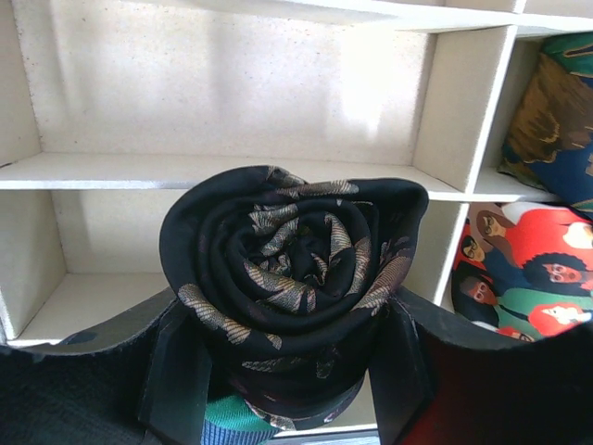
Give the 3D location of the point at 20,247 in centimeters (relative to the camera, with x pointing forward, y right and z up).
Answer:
(13.1, -10.1, -0.8)

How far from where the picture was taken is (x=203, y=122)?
14.9 cm

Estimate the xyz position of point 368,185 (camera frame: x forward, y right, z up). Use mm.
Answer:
(108, 21, 12)

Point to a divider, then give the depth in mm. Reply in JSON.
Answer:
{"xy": [451, 107], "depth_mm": 140}

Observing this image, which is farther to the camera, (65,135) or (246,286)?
(65,135)

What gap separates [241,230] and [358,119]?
8.3 centimetres

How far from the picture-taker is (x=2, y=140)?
0.120 meters

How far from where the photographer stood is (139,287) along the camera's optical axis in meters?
0.162

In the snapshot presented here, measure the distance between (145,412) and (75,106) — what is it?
0.121 m

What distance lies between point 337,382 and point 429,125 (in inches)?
4.39

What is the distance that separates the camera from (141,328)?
0.259 ft

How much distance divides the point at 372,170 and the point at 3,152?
0.137 m

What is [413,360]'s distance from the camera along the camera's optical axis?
0.261 ft

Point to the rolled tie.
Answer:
[296, 260]

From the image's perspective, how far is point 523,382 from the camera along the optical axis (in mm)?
47

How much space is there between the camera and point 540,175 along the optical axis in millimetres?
138

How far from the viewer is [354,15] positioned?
0.378 feet

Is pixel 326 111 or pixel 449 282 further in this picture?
pixel 449 282

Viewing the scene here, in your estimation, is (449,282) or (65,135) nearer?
(65,135)
